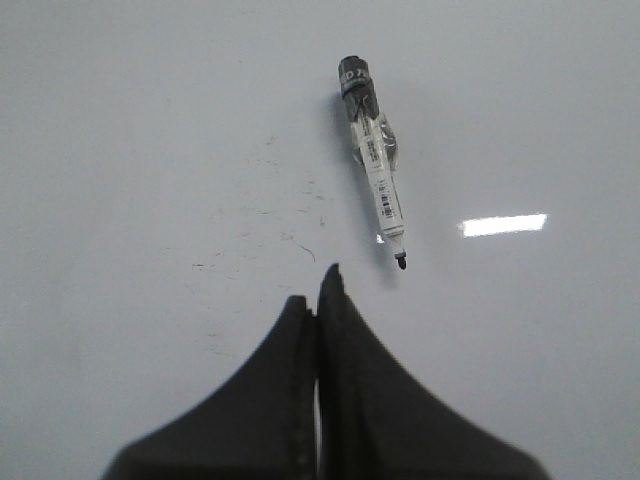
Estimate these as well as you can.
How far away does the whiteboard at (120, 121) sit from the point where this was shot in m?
0.347 m.
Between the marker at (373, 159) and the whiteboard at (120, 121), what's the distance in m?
0.181 m.
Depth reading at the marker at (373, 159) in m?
0.307 m.
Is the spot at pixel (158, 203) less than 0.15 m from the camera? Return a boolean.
False
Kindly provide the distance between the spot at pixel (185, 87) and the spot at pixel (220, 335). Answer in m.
0.174 m.
